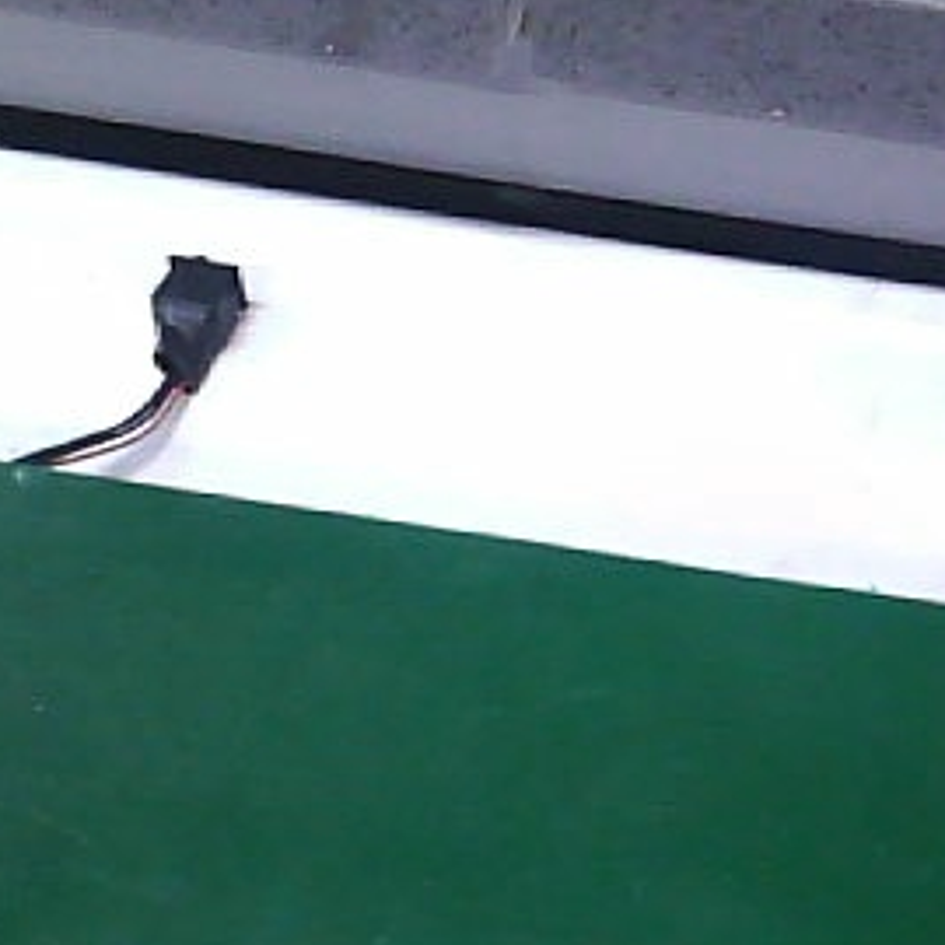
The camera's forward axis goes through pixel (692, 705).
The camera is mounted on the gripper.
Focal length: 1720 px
Give me the signed offset of the small black connector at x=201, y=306 from the camera along each of the axes x right, y down, z forward, in inches.
(-5.4, -4.4, 19.0)
